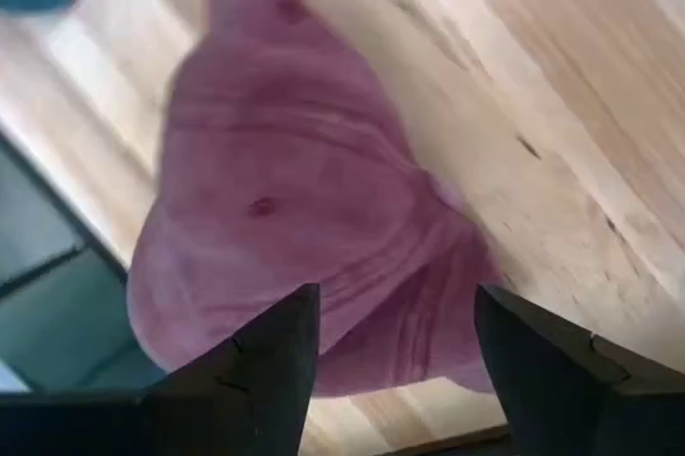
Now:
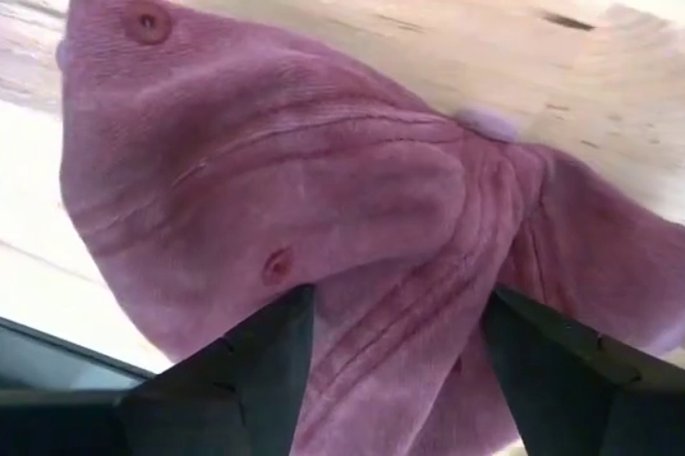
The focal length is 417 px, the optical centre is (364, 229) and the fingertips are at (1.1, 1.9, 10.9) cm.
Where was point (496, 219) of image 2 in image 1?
[415, 246]
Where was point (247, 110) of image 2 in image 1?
[316, 97]
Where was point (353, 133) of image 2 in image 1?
[368, 146]
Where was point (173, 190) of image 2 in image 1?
[242, 116]
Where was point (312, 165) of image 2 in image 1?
[333, 152]
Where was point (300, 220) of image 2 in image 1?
[303, 184]
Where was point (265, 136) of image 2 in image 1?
[316, 118]
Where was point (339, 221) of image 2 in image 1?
[326, 199]
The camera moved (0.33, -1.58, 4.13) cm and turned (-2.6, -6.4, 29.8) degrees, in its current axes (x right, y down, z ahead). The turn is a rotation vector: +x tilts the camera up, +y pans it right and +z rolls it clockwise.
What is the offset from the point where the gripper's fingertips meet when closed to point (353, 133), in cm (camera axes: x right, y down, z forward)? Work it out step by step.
In image 1: (368, 146)
Lens distortion: small
Without the rotation = (368, 146) rotated by (2.6, 6.4, -29.8) degrees = (366, 124)
Shift in x = 366 - 353 = 13 px
Pixels from centre = 366 - 364 = 2 px
Depth = (focal length * move right - pixels from centre * move ahead) / shift = (417 * 0.33 - 2 * 4.13) / 13 = (137.61 - 8.26) / 13 = 129.35 / 13 = 9.9 cm
Right of the camera = (x - centre x) * depth / focal length = (353 - 364) * 9.9 / 417 = -0.3 cm
Down from the camera = (y - centre y) * depth / focal length = (133 - 229) * 9.9 / 417 = -2.3 cm
Offset = (right, down, depth) - fingertips = (-0.3, -2.3, 9.9) - (1.1, 1.9, 10.9) = (-1.4, -4.2, -1.0) cm
Between the fingers? no
